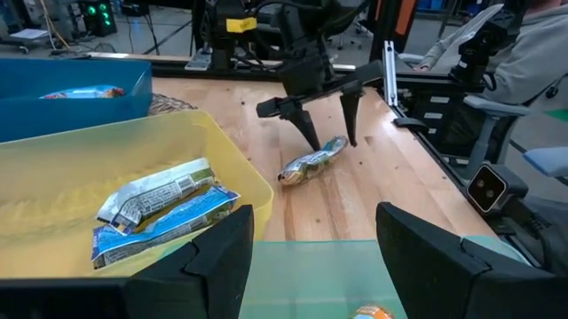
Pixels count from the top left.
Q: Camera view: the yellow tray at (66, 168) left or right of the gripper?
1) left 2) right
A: 1
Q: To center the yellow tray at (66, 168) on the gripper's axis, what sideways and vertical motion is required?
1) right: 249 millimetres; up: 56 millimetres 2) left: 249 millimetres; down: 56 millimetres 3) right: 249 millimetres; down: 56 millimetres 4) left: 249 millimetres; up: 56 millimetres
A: 2
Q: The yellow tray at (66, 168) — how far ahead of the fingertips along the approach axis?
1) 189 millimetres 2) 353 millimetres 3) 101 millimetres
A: 1
